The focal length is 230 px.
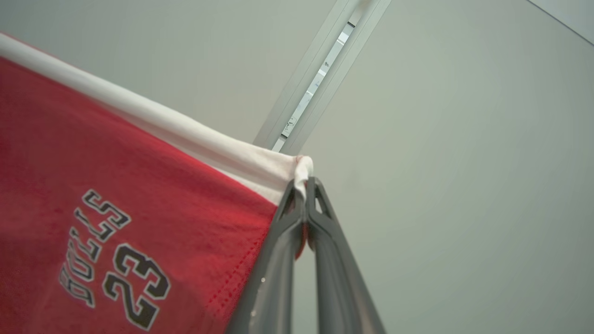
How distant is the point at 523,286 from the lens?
495 millimetres

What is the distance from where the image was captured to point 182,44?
1.424 ft

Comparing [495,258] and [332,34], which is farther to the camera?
[495,258]

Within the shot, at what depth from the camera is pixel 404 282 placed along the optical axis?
0.477m

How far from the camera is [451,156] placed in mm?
469

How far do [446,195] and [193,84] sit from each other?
558mm

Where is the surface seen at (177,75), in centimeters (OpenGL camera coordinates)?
(-23.0, 17.6, -43.6)

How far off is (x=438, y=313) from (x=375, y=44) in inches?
23.14

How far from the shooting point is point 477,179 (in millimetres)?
472

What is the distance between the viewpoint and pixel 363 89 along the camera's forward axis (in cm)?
45.9

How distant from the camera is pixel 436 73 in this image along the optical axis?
1.513 feet

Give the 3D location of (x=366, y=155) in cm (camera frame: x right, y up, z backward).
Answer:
(14.1, 2.1, -46.4)

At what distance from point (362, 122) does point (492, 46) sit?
1.063 ft

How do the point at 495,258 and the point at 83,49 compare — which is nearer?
the point at 83,49

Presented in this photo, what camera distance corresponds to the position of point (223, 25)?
1.435 feet

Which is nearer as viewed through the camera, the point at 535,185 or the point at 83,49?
the point at 83,49

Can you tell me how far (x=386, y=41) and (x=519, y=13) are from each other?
1.010ft
